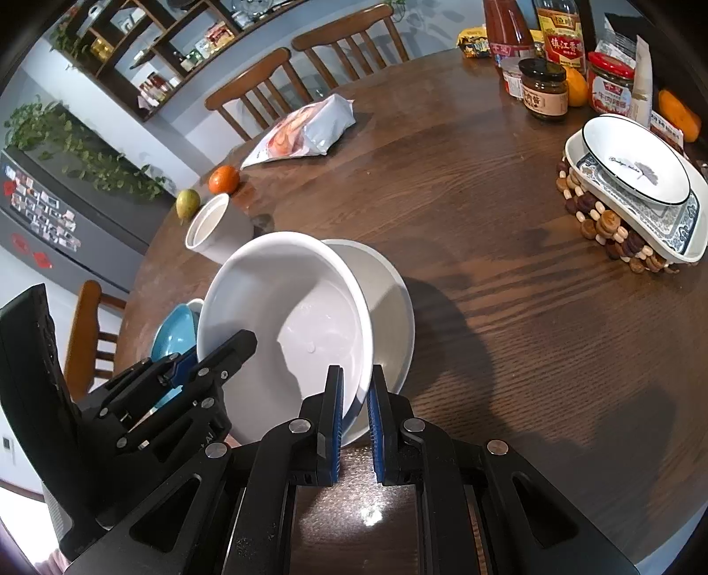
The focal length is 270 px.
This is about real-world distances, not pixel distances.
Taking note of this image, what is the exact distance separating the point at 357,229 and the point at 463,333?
0.144 meters

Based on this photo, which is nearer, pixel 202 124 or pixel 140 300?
pixel 140 300

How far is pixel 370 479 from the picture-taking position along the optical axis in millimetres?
164

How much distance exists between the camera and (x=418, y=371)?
182 millimetres

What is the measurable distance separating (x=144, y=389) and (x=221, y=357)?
0.188 feet

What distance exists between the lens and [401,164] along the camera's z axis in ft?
0.896

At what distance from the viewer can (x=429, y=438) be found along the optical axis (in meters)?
0.072

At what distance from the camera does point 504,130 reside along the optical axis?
0.231 m

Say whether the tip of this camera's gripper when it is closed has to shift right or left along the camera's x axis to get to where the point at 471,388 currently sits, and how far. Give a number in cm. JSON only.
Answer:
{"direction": "right", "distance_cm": 7.8}

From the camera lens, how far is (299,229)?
30.1 cm

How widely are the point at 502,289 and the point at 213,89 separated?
150.9 cm

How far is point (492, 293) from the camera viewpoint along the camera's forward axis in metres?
0.179

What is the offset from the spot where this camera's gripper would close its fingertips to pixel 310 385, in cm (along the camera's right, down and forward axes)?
(-2.7, 1.5, 3.6)

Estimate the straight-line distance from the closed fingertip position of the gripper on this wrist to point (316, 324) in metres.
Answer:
0.051

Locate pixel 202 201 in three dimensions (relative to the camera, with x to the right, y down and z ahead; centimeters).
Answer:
(-32.8, -22.4, 50.9)

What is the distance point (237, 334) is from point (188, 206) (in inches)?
18.13

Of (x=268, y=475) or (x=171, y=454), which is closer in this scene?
(x=268, y=475)

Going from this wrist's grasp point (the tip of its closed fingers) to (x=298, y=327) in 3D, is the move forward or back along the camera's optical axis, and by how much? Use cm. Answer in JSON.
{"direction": "forward", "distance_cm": 4.6}

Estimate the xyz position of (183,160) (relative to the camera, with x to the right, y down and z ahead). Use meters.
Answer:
(-0.892, -0.758, 1.106)

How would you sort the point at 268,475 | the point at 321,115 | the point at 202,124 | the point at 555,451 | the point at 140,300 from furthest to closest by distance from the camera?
1. the point at 202,124
2. the point at 140,300
3. the point at 321,115
4. the point at 555,451
5. the point at 268,475

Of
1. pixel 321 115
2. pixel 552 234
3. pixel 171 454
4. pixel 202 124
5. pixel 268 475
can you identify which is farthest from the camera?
pixel 202 124

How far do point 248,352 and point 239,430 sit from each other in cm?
4.9

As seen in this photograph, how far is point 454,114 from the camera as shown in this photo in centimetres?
27.5

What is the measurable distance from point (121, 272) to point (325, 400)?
1.626 meters

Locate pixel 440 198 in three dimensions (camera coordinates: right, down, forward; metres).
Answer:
(0.083, -0.098, 0.232)

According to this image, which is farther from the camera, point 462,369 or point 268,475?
point 462,369

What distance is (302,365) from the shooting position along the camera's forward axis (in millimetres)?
171
